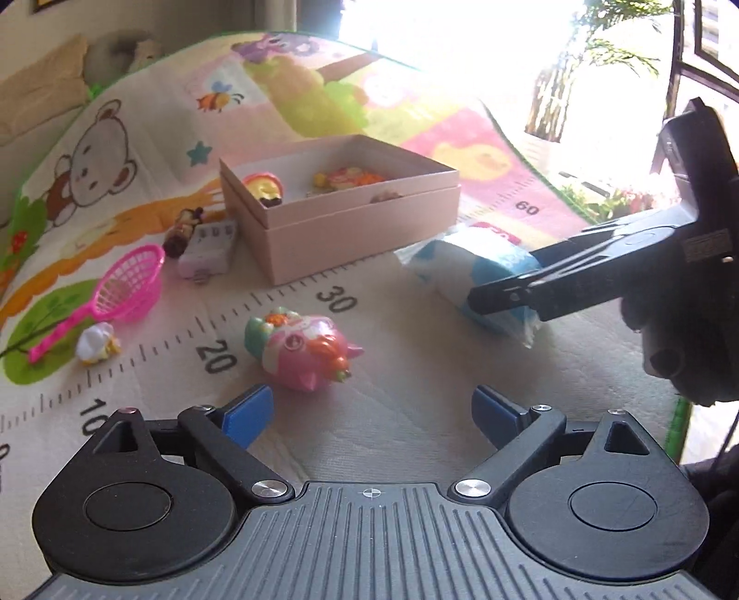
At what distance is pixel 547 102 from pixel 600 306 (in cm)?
180.9

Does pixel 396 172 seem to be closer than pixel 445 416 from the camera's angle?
No

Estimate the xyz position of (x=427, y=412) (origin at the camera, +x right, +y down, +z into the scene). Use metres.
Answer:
(0.032, 0.061, 0.188)

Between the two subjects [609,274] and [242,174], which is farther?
[242,174]

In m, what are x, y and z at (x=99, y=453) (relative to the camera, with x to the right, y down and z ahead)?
(-0.072, 0.039, 0.063)

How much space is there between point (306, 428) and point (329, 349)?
0.047 metres

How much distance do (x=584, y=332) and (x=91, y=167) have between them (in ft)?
2.653

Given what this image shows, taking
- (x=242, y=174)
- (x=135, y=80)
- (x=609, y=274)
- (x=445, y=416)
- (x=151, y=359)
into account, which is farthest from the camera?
(x=135, y=80)

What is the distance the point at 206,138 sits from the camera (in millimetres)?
489

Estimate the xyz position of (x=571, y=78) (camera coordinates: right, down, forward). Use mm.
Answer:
(1055, -1200, 1305)

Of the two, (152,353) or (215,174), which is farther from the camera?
(215,174)

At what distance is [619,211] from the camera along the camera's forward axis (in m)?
1.317

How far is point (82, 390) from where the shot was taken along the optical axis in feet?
0.579

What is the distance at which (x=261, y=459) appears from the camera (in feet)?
0.526

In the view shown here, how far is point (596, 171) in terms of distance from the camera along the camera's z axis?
1.499 metres

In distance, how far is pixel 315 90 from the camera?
0.523 meters

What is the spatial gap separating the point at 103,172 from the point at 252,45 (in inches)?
15.10

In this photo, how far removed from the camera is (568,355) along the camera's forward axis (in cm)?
22.1

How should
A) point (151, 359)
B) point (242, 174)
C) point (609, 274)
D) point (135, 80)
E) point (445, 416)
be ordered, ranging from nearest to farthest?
point (609, 274)
point (445, 416)
point (151, 359)
point (242, 174)
point (135, 80)

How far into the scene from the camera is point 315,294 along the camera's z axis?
26.8 cm

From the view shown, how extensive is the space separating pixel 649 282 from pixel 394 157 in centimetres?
33.2

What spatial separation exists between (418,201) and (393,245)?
47 millimetres

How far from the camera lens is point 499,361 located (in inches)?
8.56
